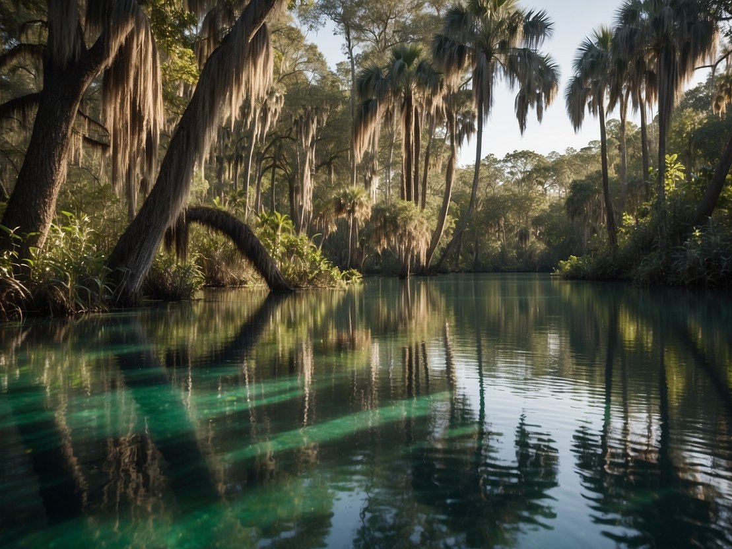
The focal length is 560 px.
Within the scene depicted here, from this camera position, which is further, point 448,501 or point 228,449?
point 228,449

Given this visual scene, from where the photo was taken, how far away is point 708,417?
353 centimetres

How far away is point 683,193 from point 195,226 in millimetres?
18146

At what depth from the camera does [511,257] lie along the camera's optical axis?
2463 inches

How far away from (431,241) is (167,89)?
2137 centimetres

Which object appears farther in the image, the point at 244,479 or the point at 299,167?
the point at 299,167

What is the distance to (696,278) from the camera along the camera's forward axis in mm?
18767

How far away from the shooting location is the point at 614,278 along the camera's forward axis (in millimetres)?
28195

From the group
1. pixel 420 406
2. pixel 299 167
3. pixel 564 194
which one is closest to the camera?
pixel 420 406

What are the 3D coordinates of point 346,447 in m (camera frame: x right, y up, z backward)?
(-0.11, -0.93, -3.00)

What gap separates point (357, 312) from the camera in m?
11.5

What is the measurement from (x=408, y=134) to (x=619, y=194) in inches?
946

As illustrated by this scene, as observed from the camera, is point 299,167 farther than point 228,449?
Yes

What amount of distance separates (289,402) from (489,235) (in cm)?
6316

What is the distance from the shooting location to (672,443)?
120 inches

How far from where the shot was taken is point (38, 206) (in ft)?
34.2

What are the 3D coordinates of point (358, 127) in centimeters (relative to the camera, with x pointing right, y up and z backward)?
(-37, 745, -2848)

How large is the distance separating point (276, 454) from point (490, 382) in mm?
2314

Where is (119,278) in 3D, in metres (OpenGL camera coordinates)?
(-5.10, -0.07, -11.52)

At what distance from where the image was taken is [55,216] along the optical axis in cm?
1192

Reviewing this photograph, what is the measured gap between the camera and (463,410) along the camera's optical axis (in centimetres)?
375

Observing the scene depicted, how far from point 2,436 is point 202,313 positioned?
795 centimetres

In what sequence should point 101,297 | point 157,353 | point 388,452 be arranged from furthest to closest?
point 101,297 > point 157,353 > point 388,452
